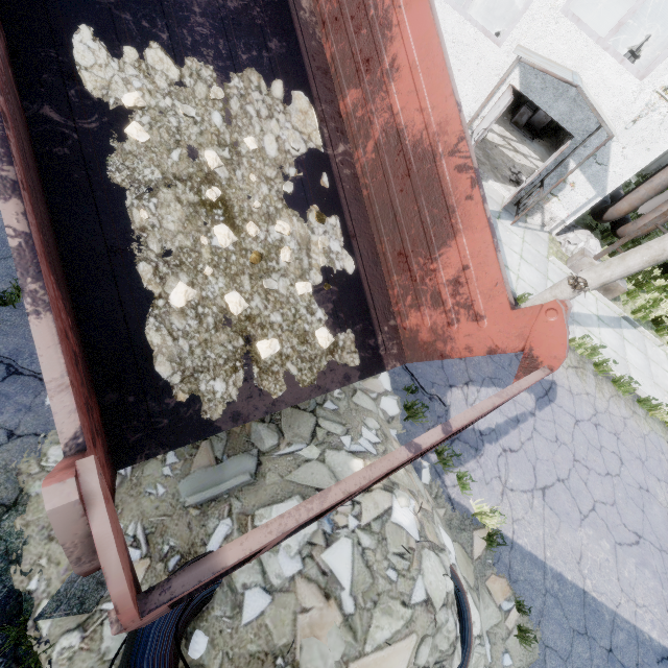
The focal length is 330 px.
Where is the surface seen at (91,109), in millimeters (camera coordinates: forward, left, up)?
(2588, 1880, 1743)

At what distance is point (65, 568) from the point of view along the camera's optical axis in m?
2.96

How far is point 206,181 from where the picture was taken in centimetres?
295

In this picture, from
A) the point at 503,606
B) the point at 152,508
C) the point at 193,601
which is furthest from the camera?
the point at 503,606

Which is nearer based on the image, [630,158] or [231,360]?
[231,360]

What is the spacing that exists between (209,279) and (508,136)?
652 inches

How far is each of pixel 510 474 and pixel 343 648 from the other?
163 inches

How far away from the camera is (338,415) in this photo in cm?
442

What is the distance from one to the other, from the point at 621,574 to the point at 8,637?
323 inches

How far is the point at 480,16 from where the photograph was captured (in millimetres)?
14422

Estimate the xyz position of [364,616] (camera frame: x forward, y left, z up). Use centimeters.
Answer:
(291, -27, -246)

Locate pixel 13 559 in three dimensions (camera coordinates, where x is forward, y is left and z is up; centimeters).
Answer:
(288, 277, -195)

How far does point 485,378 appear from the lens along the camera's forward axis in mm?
6570

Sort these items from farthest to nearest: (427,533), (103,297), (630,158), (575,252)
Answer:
(575,252)
(630,158)
(427,533)
(103,297)

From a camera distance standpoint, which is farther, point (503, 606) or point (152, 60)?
point (503, 606)

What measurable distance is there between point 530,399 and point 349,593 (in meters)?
5.59

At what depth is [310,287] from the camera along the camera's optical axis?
3.33m

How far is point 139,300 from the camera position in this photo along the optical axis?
2.57 meters

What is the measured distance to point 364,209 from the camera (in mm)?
3961

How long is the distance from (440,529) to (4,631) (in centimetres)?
422

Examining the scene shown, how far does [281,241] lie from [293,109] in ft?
5.05

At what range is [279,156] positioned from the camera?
3.39 metres

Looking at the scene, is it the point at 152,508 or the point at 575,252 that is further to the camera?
the point at 575,252
